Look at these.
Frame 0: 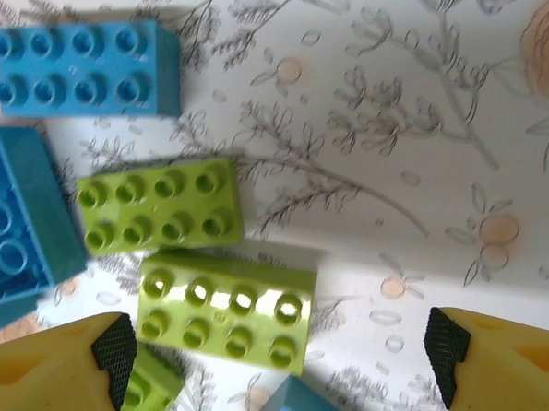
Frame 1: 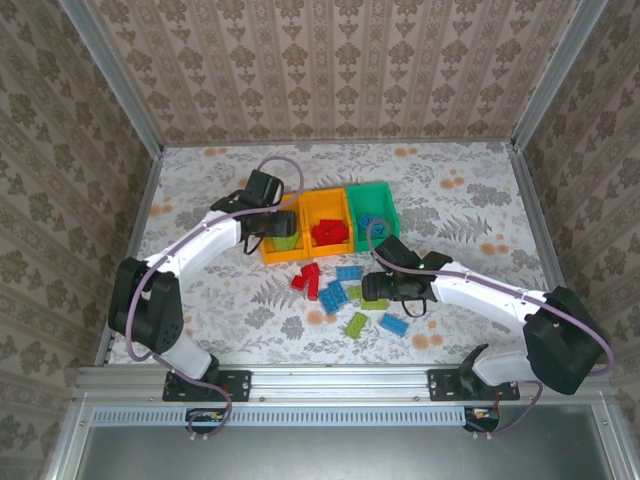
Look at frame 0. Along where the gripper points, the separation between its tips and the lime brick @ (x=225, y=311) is 28 mm.
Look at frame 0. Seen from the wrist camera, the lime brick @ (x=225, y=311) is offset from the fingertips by 19 mm to the left.
